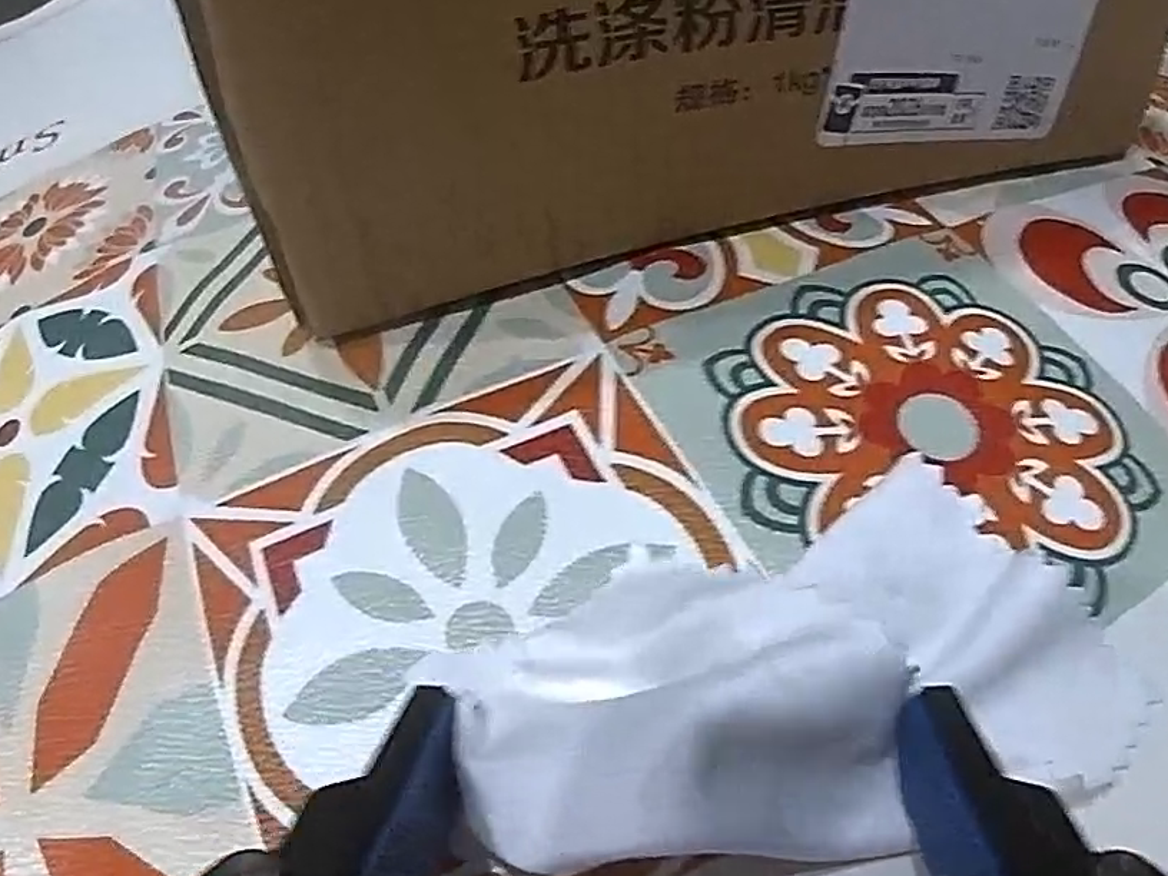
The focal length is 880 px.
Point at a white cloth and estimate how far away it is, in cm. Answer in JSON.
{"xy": [687, 713], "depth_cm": 10.6}
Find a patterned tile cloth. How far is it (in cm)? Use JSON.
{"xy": [35, 566], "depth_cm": 14.0}
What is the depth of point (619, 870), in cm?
11.2
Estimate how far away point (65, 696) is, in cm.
12.4
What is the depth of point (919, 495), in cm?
14.3
